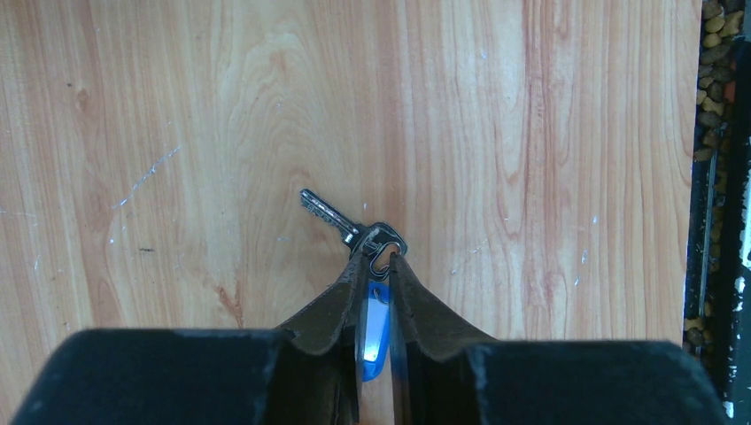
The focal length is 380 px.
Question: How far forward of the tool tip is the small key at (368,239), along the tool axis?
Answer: About 16 mm

